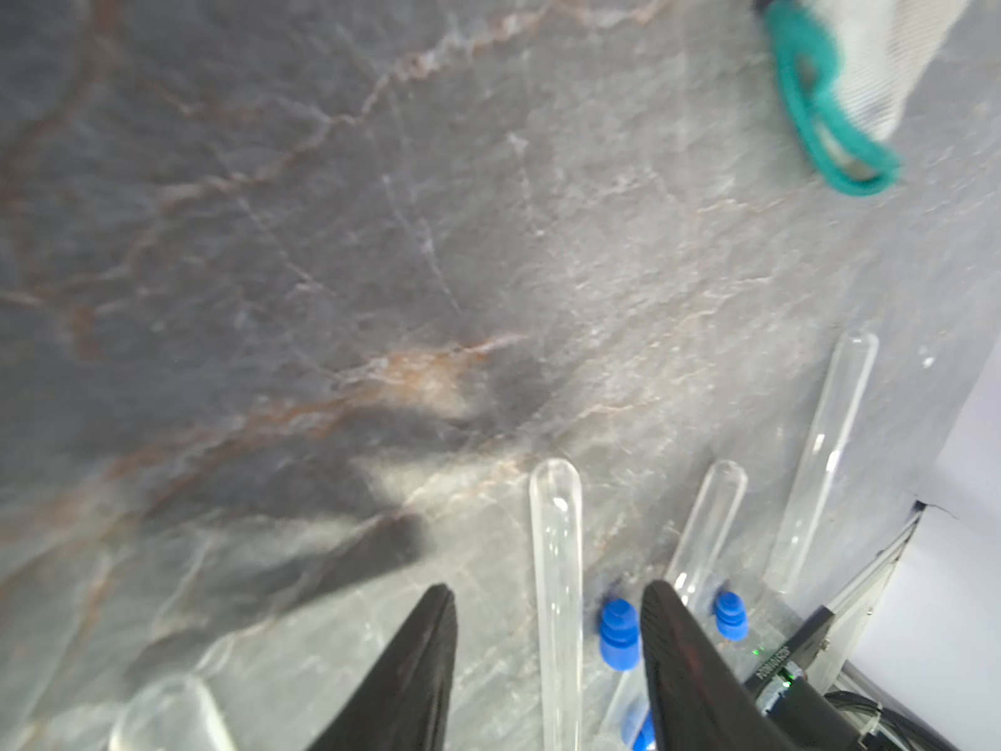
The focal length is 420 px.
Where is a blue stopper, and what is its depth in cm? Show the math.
Pixel: (620, 619)
Endpoints: (618, 599), (620, 670)
Apparent size = √((620 − 618)² + (670 − 599)²) = 71 px
True size ≈ 2.7 cm
Distance = focal length × true size / apparent size = 420 × 2.7 / 71 = 16.0 cm
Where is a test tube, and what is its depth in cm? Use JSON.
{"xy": [854, 355], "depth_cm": 18.5}
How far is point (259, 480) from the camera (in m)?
0.076
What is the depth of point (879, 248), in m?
0.178
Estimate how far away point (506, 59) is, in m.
0.073
